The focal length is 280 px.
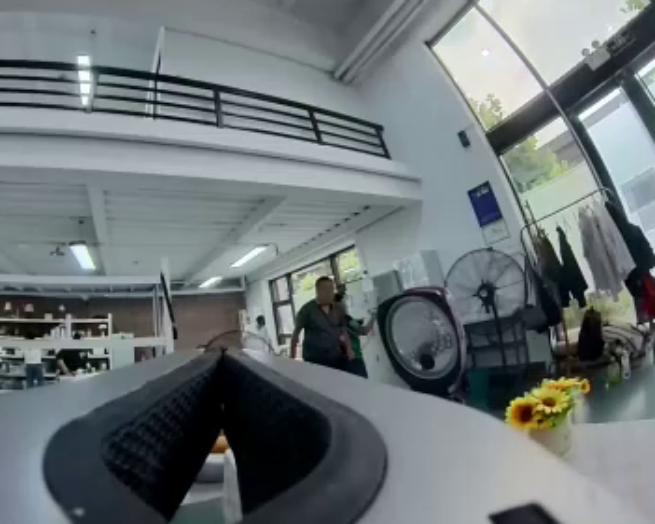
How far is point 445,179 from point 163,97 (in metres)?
3.506

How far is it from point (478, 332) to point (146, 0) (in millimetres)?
5831

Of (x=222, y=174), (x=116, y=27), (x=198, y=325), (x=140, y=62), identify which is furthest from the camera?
(x=198, y=325)

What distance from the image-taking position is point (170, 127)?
1805 millimetres

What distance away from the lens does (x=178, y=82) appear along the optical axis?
2.197 meters

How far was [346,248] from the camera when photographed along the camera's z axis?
17.565 ft

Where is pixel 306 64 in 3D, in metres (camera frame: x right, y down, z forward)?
(-0.141, -3.104, 3.877)

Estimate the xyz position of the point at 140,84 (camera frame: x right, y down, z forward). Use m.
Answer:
(-1.807, -1.820, 2.068)

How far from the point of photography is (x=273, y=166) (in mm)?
2449

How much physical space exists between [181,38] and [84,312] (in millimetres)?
5673

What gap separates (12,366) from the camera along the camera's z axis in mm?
3366

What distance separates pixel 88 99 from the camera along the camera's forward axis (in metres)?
1.653

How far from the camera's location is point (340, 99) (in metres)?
4.038

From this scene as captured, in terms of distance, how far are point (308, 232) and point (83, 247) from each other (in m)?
3.591

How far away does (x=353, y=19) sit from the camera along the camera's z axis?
13.115 ft

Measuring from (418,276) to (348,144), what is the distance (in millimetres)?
1946

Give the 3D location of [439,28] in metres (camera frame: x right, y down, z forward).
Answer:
(1.909, -3.230, 3.425)

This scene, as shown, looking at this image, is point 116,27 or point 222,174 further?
point 116,27

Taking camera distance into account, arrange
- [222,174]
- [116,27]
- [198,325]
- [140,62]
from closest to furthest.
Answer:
[222,174]
[116,27]
[140,62]
[198,325]

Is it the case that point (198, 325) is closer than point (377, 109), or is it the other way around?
point (377, 109)

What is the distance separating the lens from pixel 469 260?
11.412 ft

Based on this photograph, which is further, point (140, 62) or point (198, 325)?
point (198, 325)

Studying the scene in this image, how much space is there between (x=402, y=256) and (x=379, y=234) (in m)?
0.494
